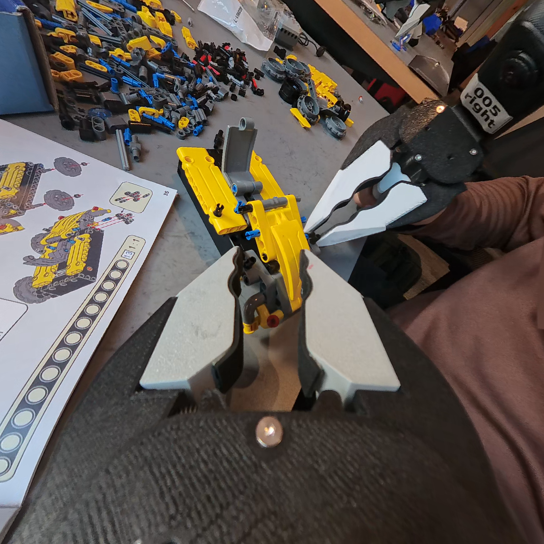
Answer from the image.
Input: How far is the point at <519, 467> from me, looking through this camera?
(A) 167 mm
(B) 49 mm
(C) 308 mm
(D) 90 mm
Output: A
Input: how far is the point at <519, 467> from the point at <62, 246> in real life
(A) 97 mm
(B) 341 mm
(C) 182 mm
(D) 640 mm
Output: B
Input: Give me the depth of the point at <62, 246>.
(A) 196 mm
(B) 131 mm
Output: B
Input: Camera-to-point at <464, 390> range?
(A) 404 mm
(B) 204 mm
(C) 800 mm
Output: B
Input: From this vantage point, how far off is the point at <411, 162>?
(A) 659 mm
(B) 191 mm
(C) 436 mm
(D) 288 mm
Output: B
